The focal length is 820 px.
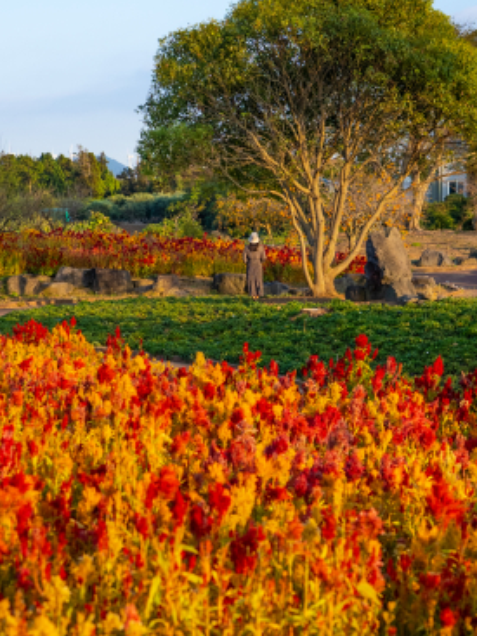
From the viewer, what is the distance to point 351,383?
695 centimetres

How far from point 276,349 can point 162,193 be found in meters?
42.5

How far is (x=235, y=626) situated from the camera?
2.59m

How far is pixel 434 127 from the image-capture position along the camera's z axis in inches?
653

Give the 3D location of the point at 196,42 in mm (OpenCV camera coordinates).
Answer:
(-803, -5348, 15800)

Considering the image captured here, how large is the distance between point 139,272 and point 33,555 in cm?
1856

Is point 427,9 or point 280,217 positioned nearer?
point 427,9

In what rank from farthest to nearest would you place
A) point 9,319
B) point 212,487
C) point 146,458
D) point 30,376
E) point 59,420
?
point 9,319 → point 30,376 → point 59,420 → point 146,458 → point 212,487

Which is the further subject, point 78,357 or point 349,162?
point 349,162

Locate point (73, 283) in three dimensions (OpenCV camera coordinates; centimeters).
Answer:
(-382, -81, 1903)

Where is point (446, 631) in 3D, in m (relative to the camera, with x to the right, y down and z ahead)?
(0.57, 0.85, 2.21)

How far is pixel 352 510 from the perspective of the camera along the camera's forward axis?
3277mm

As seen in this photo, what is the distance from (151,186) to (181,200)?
13.1 metres

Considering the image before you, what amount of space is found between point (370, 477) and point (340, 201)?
44.8 feet

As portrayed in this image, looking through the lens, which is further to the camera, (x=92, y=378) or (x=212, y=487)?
(x=92, y=378)

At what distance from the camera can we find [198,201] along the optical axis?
136ft

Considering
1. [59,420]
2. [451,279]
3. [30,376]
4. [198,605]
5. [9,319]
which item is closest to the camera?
[198,605]

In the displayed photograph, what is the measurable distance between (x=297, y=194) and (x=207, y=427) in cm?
1426

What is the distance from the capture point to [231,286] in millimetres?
18604

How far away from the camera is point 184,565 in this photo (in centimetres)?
291

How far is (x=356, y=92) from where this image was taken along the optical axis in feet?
53.6

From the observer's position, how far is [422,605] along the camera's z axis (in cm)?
262

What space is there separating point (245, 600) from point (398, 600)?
0.59 m
